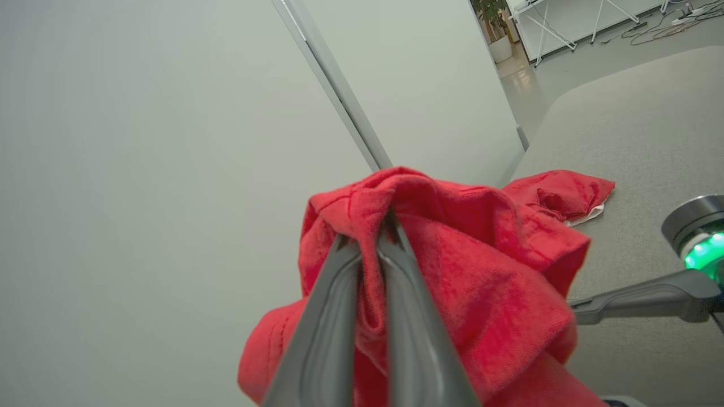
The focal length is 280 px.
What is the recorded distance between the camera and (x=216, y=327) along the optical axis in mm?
468

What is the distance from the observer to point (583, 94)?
942mm

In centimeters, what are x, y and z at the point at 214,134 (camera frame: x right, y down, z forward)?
(-27.4, -11.0, 50.0)

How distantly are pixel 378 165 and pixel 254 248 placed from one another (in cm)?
39.3

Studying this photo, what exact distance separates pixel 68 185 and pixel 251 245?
279 mm

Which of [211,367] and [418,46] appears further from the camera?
[418,46]

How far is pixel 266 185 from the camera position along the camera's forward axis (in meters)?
0.558

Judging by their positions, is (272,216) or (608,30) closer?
(272,216)

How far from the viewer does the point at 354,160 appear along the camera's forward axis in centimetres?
72.4

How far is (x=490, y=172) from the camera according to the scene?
3.861ft

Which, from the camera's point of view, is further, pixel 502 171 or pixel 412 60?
pixel 502 171

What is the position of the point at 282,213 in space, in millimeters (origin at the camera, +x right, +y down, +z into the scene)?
(-168, 41, 574)

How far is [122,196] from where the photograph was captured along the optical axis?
40.2 cm

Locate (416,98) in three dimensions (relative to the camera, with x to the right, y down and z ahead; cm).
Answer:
(17.6, -31.7, 91.0)

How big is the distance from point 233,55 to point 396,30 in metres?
0.565

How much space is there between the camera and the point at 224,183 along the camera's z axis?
504mm

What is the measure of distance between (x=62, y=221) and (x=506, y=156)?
1.470 metres

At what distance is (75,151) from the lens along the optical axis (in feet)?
1.209

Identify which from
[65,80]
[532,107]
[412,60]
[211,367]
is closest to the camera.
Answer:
[65,80]

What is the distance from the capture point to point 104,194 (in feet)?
1.270

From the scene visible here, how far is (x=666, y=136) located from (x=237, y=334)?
3.033 ft

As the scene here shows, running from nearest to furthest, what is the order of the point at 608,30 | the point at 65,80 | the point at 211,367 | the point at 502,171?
the point at 65,80, the point at 211,367, the point at 502,171, the point at 608,30

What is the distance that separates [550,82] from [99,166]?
3.557 metres
